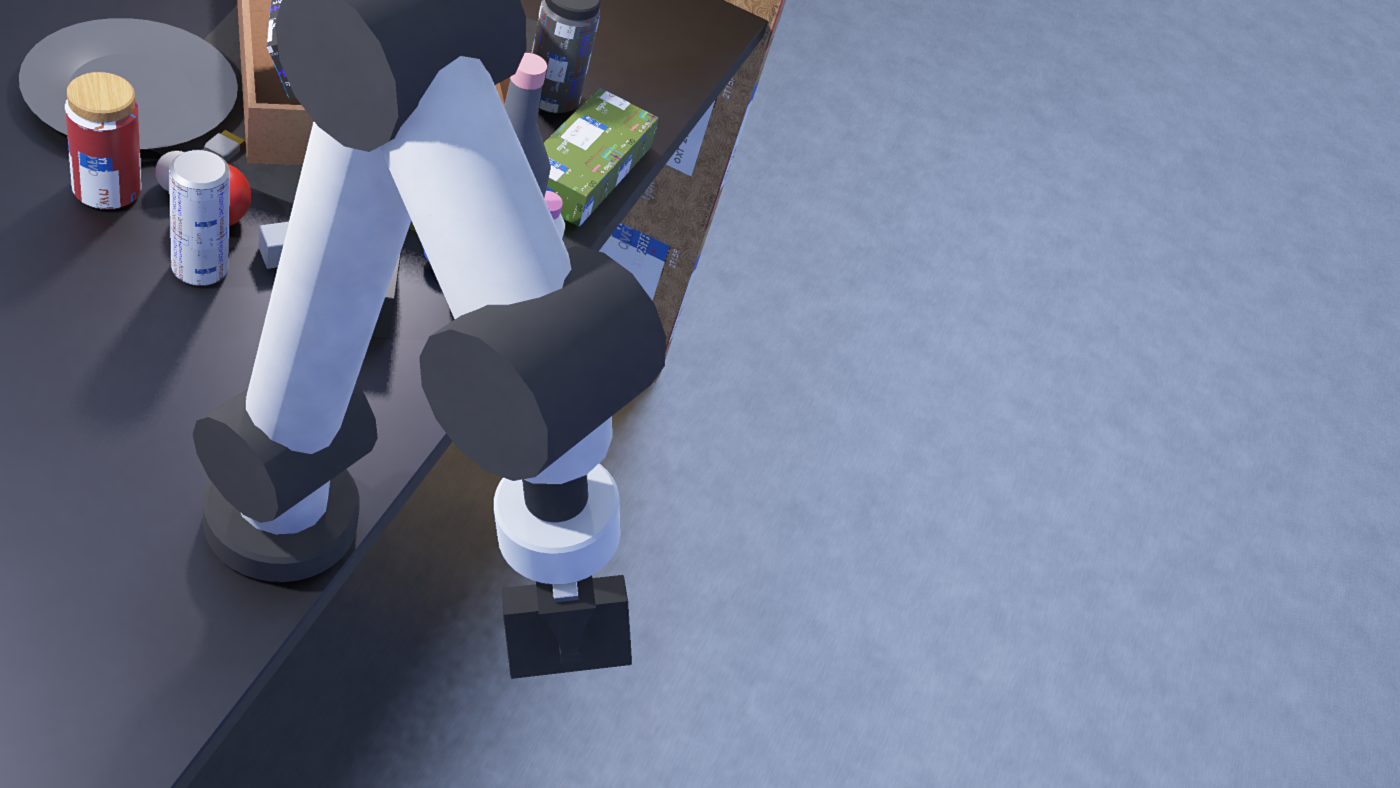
How far is the box at pixel <542, 645> from where the picture was taken (m)? Digits only.
=> 1.10
Checking: how far is the jar at pixel <103, 140> from my camera right now (m)? Digits only.
=> 1.43
At what distance from the camera does the plate at pixel <148, 58> appear (m)? Digits only.
=> 1.66
Given 3 m, is the can at pixel <199, 217> nearer the camera than that? Answer yes or no.
=> Yes.
